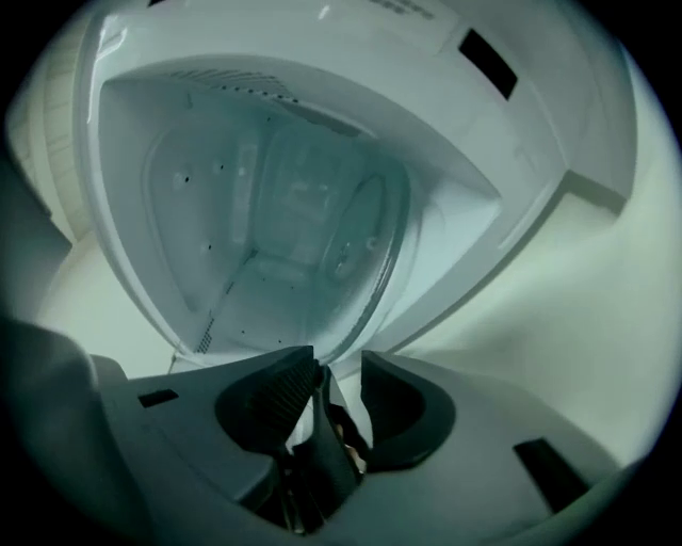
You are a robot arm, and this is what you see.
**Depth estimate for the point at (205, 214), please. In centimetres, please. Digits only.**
16.9

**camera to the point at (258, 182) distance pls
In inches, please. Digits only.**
9.3

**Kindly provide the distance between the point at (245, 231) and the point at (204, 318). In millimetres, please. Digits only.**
172

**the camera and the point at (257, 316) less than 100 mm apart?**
no

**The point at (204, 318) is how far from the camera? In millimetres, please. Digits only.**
191

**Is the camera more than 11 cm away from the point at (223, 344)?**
yes

